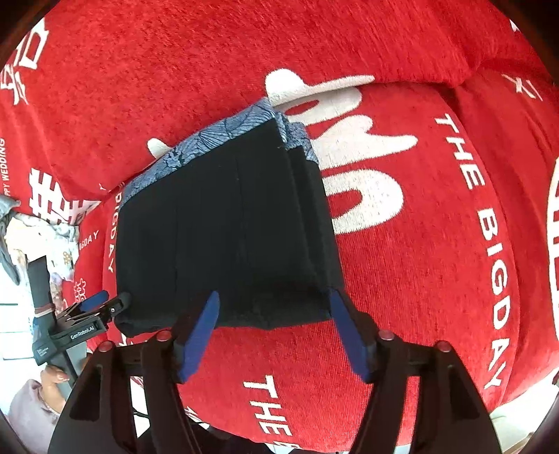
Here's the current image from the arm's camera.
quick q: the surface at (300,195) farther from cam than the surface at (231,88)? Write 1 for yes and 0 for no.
0

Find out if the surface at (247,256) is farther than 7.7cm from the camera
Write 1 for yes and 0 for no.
1

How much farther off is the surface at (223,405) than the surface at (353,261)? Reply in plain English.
The depth of the surface at (223,405) exceeds that of the surface at (353,261) by 3.8cm.

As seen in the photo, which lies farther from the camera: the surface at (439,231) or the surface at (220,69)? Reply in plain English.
For the surface at (439,231) versus the surface at (220,69), the deeper object is the surface at (220,69).

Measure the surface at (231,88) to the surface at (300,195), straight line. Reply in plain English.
In the real scene, the surface at (231,88) and the surface at (300,195) are separated by 15.5cm, point to point.

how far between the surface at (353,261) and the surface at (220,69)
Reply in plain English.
The segment joining the surface at (353,261) and the surface at (220,69) has a length of 24.0cm.

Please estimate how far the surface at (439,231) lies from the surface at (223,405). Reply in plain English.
Between the surface at (439,231) and the surface at (223,405), the distance is 31.9cm.

